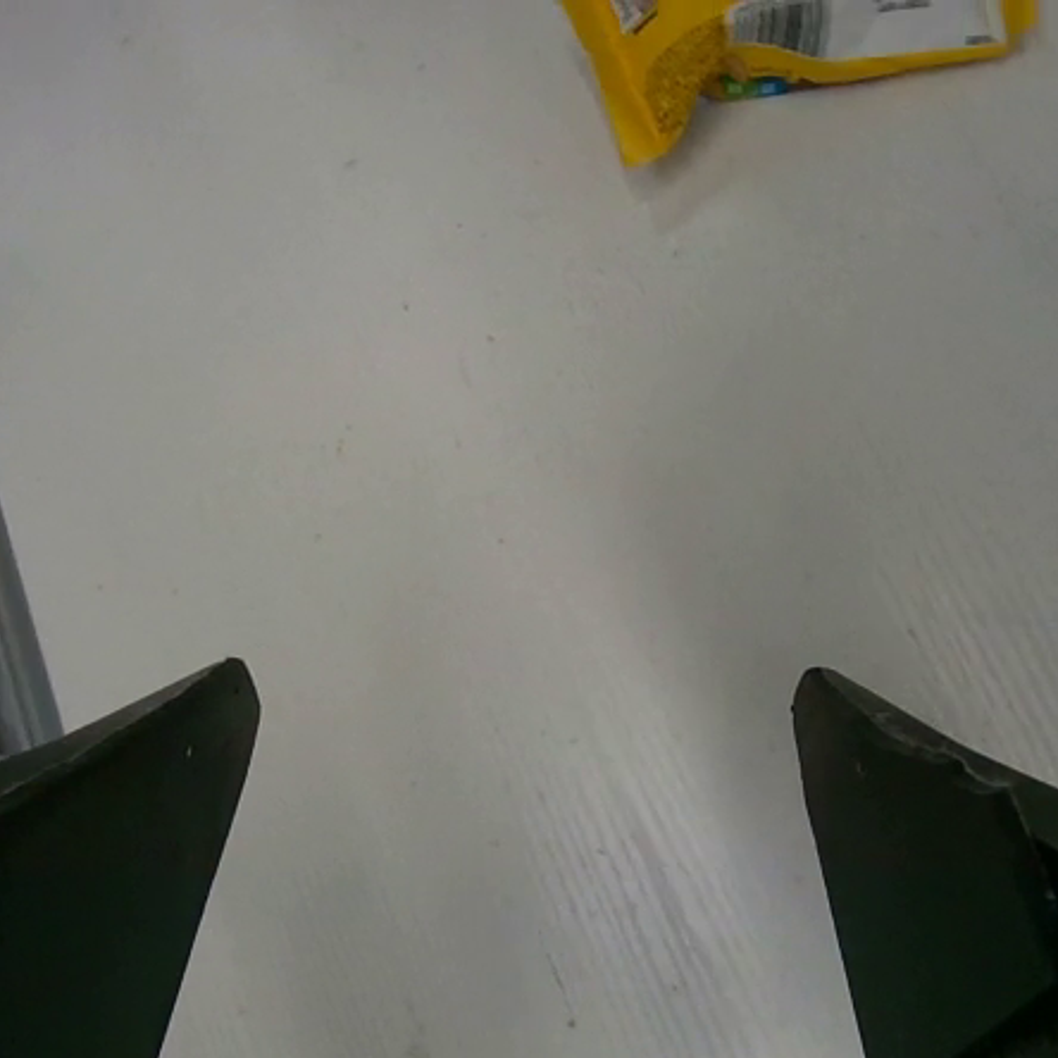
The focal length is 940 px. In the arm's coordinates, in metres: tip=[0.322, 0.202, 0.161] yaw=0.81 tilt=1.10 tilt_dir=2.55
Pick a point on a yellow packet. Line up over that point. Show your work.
Yellow packet: pixel (661, 53)
Going straight down, the gripper lands at: (689, 722)
Offset right in the image ≈ 0.002 m
Offset up in the image ≈ 0.199 m
Image right, in the arm's axes = (cos(yaw), sin(yaw)) = (cos(0.81), sin(0.81)) = (0.689, 0.724)
Image up, in the arm's axes = (-sin(yaw), cos(yaw)) = (-0.724, 0.689)
Move = offset right × image right + offset up × image up = 0.002 × (0.689, 0.724) + 0.199 × (-0.724, 0.689) = (-0.143, 0.139) m
Goal = tip + move = (0.322, 0.202) + (-0.143, 0.139) = (0.179, 0.341) m
Length of the move = √((-0.143)² + 0.139²) = 0.199 m
Lined up before moving (within 0.02 m)? 0.199 ≥ 0.02, so no
